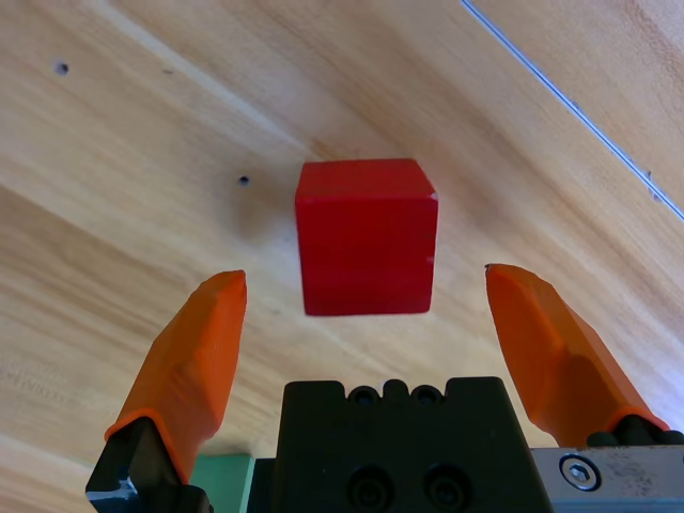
(1) would the red cube at (366, 236) be more than 6 centimeters across
Solution: No.
(2) If I'm looking through this camera, how far away is the red cube at (366, 236)?
Solution: Approximately 12.1 centimeters.
